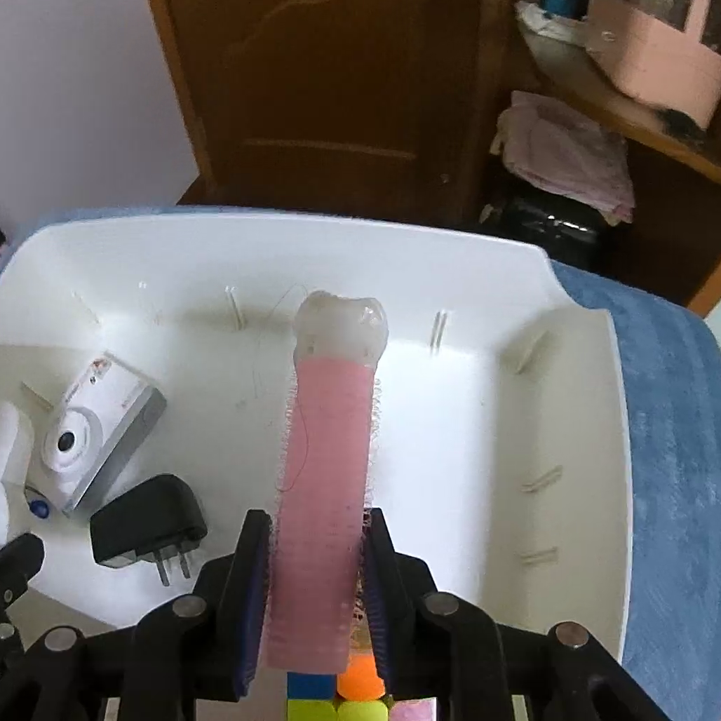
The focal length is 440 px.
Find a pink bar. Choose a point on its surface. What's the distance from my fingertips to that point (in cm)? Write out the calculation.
Where the fingertips would meet: at (318, 529), depth ≈ 12.9 cm
Pink bar: at (317, 553), depth ≈ 10.6 cm
Ahead = object depth − fingertip depth = 10.6 − 12.9 = -2.3 cm
Right of the fingertips ≈ 0.0 cm
Down from the fingertips ≈ 0.0 cm
Distance = √(ahead² + right² + down²) = √((-2.3)² + 0.0² + 0.0²) = 2.3 cm
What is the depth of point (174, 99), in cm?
98.9
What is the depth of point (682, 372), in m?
0.219
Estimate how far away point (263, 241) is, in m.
0.193
